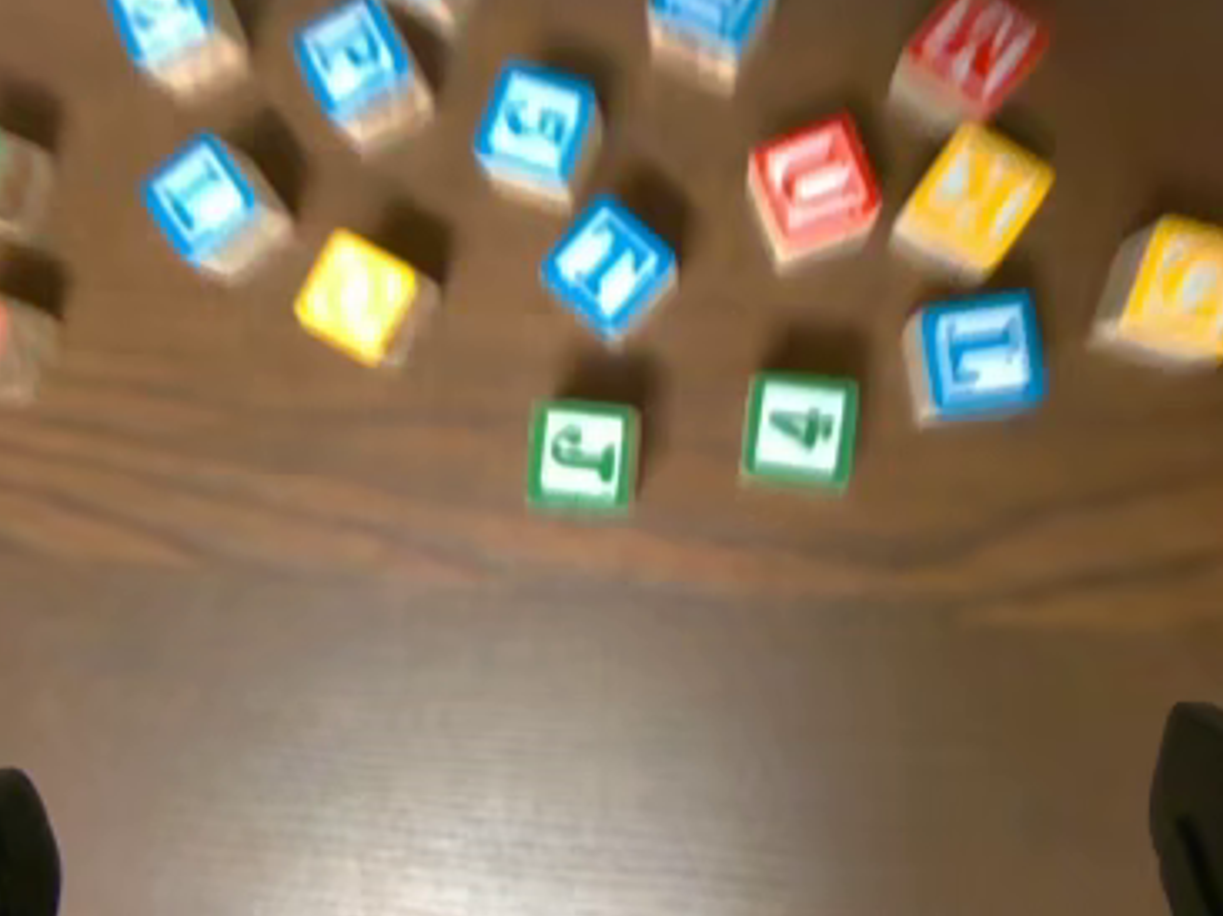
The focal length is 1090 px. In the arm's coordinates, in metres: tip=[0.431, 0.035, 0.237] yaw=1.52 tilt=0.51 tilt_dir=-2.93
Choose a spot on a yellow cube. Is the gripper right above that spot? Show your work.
Yellow cube: pixel (970, 205)
Spot straight below the gripper: (679, 587)
Gap right in the picture ≈ 0.083 m
Gap up in the picture ≈ 0.112 m
Picture right, in the arm's axes = (cos(yaw), sin(yaw)) = (cos(1.52), sin(1.52)) = (0.051, 0.999)
Picture up, in the arm's axes = (-sin(yaw), cos(yaw)) = (-0.999, 0.051)
Move = gap right × picture right + gap up × picture up = 0.083 × (0.051, 0.999) + 0.112 × (-0.999, 0.051) = (-0.108, 0.089) m
Goal = tip + move = (0.431, 0.035) + (-0.108, 0.089) = (0.323, 0.124) m
Distance to move = √((-0.108)² + 0.089²) = 0.140 m
Lined up (within 0.02 m)? 0.140 ≥ 0.02, so no
